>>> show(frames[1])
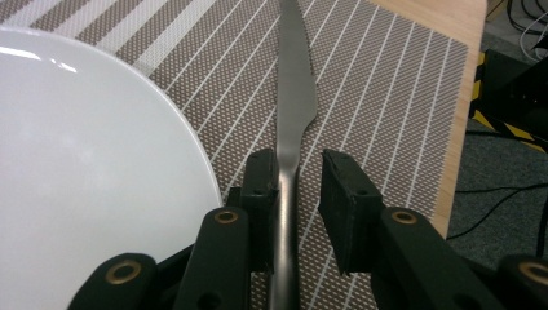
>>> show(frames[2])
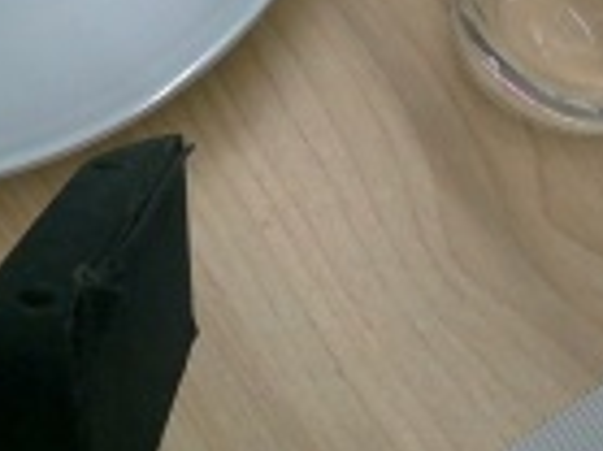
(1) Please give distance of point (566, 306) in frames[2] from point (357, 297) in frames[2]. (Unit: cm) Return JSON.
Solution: {"answer_cm": 4.6}
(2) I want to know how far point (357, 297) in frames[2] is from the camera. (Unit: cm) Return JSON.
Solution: {"answer_cm": 20.8}
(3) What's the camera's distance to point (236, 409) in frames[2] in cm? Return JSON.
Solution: {"answer_cm": 19.9}
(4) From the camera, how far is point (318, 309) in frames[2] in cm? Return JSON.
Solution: {"answer_cm": 20.7}
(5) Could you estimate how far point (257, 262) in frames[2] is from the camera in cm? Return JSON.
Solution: {"answer_cm": 21.0}
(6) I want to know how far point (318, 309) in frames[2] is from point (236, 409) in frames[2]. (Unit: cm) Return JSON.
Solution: {"answer_cm": 2.7}
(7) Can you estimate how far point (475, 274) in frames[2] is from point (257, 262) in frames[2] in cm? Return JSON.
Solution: {"answer_cm": 4.8}
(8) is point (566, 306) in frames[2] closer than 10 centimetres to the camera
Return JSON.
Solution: {"answer": false}
